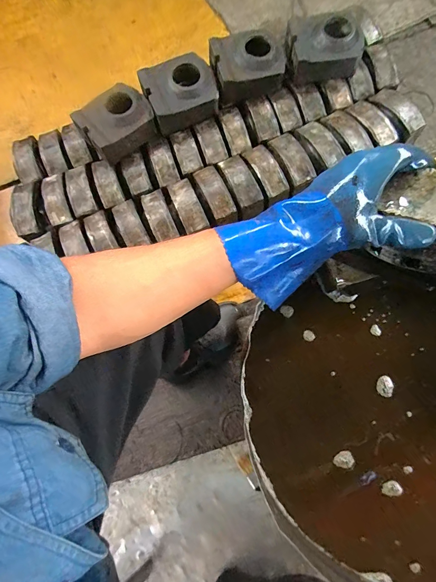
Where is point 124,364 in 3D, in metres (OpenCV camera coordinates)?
(-0.113, 0.089, 0.384)

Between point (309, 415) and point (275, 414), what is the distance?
8.3 cm

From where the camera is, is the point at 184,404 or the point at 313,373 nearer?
the point at 313,373

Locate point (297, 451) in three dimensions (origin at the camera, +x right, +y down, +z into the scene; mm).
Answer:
(181, 365, 722)

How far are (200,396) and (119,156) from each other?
68.9cm

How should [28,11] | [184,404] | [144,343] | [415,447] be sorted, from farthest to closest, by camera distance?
[28,11]
[184,404]
[415,447]
[144,343]

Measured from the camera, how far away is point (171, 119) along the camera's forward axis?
0.864m

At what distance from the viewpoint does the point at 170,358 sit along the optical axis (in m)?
0.500

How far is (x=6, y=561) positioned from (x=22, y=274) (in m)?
0.188

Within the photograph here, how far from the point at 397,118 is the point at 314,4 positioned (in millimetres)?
817

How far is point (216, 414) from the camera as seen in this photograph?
2.718 feet

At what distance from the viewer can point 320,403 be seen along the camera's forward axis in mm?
740

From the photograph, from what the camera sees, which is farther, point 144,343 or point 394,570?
point 394,570

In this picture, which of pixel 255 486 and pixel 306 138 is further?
pixel 306 138

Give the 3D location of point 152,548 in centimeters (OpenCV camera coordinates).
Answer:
(-15.9, 62.3, 76.7)

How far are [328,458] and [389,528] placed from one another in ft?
0.498

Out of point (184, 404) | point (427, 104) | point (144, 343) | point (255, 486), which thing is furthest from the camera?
point (427, 104)

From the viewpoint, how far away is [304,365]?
2.553 feet

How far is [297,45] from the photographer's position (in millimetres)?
860

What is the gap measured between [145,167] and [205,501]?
2.887ft

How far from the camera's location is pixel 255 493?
0.749 meters

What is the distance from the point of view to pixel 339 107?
2.954 ft

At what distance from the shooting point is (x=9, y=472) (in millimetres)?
222
